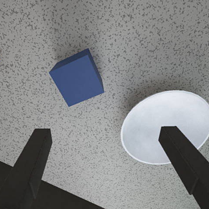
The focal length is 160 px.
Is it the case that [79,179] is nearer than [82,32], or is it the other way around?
[82,32]

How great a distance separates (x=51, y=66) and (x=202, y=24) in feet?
0.735

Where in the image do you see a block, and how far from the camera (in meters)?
(77,78), 0.203 meters

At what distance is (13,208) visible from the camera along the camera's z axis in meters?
0.060

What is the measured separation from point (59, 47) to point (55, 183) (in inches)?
11.89

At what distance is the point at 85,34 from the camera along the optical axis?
0.754 ft

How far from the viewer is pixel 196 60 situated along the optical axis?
10.22 inches

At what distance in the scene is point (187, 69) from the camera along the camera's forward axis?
26.5 centimetres

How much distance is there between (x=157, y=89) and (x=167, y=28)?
93 mm

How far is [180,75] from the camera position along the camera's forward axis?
26.9 cm

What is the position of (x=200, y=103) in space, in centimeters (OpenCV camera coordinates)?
(14.4, -0.2, 25.9)

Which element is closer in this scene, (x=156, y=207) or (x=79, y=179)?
(x=79, y=179)

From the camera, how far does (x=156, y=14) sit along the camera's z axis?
8.90 inches

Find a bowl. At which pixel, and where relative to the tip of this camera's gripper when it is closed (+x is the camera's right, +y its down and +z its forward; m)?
[165,114], offset (0.106, -0.003, 0.184)

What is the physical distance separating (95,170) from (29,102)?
20.4cm

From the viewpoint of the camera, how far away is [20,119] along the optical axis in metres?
0.285

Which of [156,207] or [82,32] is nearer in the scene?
[82,32]

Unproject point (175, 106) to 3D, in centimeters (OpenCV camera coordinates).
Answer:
(12.1, 0.3, 28.9)

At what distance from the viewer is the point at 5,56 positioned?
23.4 cm
